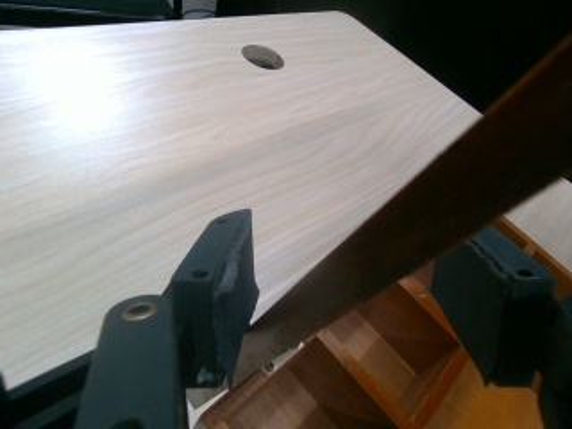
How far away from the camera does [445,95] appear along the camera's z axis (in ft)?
1.756

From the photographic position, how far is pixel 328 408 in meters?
0.207

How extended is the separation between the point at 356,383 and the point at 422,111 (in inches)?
15.53

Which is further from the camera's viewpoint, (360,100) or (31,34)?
(360,100)

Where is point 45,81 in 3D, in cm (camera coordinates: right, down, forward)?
(-18.9, -10.5, 31.5)

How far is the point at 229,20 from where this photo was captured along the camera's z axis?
47.4 cm

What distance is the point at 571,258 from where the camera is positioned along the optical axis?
0.377 m

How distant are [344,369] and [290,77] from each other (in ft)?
1.108

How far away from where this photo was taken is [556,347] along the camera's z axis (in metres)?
0.061

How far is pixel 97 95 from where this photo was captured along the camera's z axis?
1.058ft

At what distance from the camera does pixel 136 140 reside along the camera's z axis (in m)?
0.304

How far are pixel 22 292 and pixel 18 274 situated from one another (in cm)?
1.1

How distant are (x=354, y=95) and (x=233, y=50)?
14.6cm

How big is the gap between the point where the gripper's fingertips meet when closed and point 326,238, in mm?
186

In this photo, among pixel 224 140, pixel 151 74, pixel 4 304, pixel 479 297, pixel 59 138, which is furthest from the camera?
pixel 151 74

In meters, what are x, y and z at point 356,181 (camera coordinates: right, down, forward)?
(0.065, -0.030, 0.352)

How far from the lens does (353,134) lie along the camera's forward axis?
39.9 centimetres

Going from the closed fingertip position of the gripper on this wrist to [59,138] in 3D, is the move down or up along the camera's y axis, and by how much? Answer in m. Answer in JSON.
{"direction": "up", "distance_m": 0.061}

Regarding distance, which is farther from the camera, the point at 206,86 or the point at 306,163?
the point at 206,86

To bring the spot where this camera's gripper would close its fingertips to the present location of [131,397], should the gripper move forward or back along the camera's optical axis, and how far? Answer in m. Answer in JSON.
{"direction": "back", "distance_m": 0.063}

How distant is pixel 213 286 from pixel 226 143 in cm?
27.1

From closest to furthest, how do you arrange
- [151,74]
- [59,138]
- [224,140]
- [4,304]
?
[4,304] < [59,138] < [224,140] < [151,74]

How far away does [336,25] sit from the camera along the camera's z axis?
56.9cm

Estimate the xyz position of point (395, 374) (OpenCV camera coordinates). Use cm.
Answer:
(7.0, 10.1, 24.1)

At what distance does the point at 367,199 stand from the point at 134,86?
0.738 feet

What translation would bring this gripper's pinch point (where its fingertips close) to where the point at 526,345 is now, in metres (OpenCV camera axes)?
(0.028, 0.016, -0.045)

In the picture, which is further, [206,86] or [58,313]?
[206,86]
